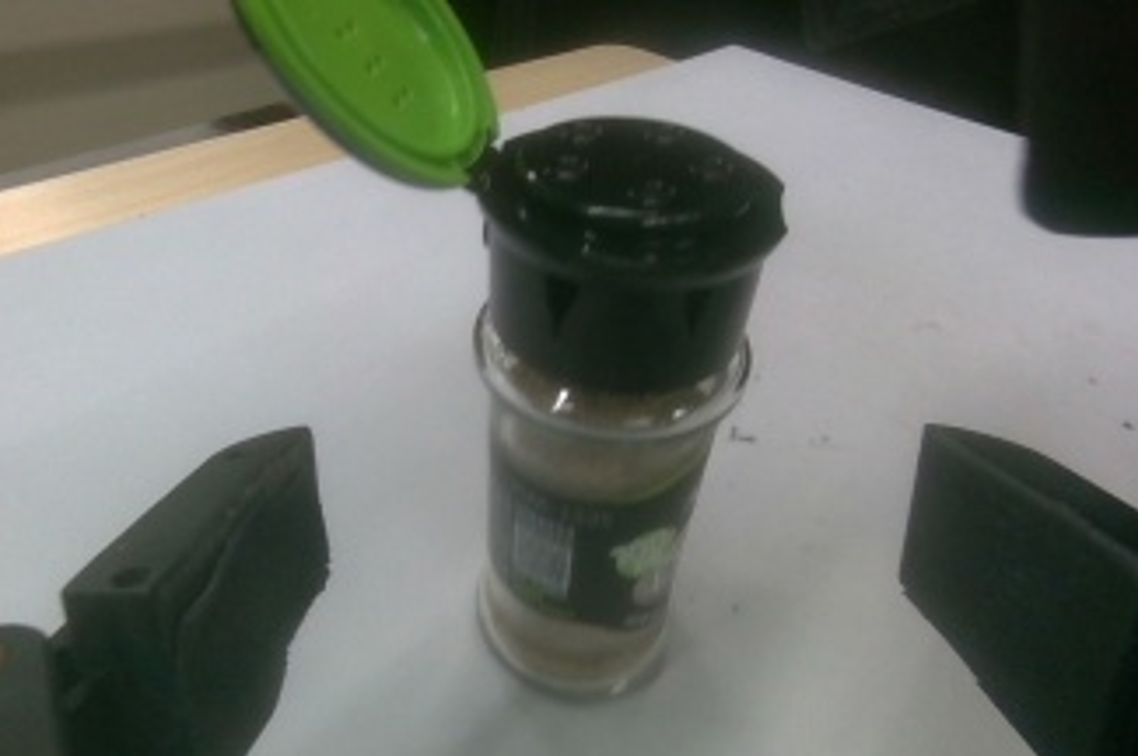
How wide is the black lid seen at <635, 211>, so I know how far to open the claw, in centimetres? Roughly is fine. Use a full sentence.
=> Width-wise, the black lid seen at <635, 211> comes in at 4 centimetres.
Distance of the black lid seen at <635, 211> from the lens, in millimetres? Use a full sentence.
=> Along the camera's viewing axis, the black lid seen at <635, 211> is 91 millimetres out.
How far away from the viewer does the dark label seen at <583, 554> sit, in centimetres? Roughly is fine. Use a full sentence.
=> Along the camera's viewing axis, the dark label seen at <583, 554> is 12 centimetres out.
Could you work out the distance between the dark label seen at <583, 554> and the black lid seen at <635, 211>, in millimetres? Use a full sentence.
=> The distance separating the dark label seen at <583, 554> and the black lid seen at <635, 211> is roughly 58 millimetres.
